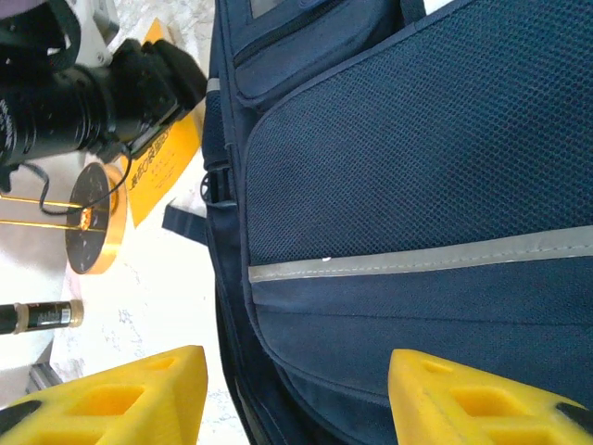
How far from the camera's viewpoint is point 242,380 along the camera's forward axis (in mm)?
224

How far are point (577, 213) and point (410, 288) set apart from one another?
6.2cm

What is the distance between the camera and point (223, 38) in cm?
26.8

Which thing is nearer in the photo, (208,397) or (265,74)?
(265,74)

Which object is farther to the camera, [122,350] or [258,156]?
[122,350]

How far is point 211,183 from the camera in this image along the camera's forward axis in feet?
0.919

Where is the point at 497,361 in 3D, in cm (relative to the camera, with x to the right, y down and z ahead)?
(6.8, 4.6, 12.3)

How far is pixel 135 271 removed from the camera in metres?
0.427

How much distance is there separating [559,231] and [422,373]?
0.243 ft

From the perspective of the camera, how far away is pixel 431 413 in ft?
0.215

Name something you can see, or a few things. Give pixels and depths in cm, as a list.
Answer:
- black-and-gold disc (94, 218): 47.3 cm

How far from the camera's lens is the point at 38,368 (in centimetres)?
62.1

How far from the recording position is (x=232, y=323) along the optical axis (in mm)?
242

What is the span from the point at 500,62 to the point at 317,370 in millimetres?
154

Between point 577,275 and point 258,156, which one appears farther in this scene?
point 258,156

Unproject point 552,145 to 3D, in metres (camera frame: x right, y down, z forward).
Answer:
(0.085, -0.027, 0.120)

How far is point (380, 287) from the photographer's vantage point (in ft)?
0.520

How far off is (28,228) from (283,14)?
572 mm
